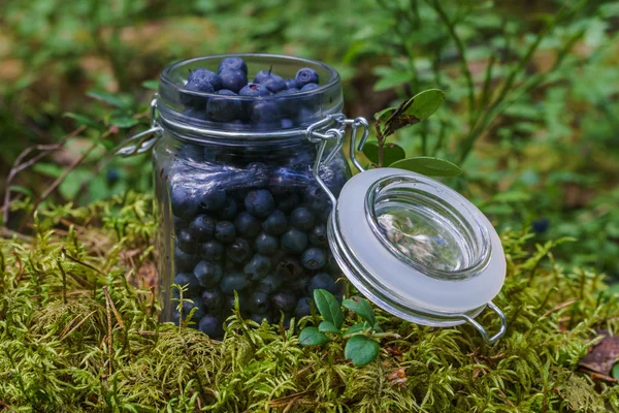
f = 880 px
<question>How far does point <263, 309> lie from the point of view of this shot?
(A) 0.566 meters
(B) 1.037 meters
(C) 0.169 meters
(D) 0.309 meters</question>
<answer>D</answer>
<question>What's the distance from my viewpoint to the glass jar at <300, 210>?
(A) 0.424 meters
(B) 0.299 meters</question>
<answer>B</answer>
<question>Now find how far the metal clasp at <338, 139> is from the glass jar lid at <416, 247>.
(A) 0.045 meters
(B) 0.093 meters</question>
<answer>A</answer>
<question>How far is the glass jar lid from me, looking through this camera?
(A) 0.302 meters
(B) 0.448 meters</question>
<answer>A</answer>
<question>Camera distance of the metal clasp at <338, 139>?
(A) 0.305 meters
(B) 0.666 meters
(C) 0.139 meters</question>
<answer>A</answer>
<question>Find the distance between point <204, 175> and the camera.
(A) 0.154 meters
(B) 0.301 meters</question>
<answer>B</answer>
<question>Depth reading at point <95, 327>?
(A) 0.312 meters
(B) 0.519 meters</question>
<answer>A</answer>
